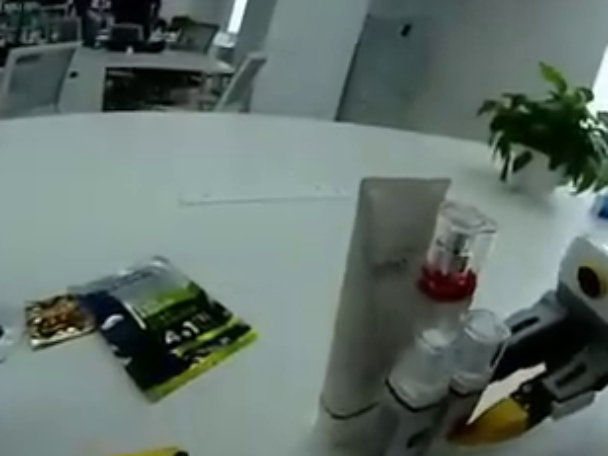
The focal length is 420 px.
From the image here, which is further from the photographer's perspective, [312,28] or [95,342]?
[312,28]

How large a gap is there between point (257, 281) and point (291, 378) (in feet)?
0.459

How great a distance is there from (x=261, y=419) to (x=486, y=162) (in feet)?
3.999

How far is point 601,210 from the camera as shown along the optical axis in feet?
3.407

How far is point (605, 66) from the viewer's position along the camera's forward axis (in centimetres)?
195.5

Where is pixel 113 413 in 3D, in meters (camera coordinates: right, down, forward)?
(-0.146, 0.123, 0.257)

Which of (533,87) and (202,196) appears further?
(533,87)

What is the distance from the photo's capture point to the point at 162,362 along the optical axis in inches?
12.18

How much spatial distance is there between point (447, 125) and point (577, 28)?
1.250 meters

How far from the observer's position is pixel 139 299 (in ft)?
1.218

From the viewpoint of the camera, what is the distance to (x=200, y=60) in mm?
2711

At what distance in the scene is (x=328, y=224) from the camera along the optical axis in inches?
23.52

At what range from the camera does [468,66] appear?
2.813m

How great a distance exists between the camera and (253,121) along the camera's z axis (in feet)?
3.645

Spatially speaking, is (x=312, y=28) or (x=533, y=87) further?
(x=312, y=28)

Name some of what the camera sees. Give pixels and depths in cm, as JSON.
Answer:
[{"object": "potted plant", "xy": [549, 131], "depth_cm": 88.3}, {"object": "green booklet", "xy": [164, 324], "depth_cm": 34.8}]

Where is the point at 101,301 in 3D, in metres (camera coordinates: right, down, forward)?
(-0.197, 0.061, 0.360)

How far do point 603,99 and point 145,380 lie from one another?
272.0 centimetres
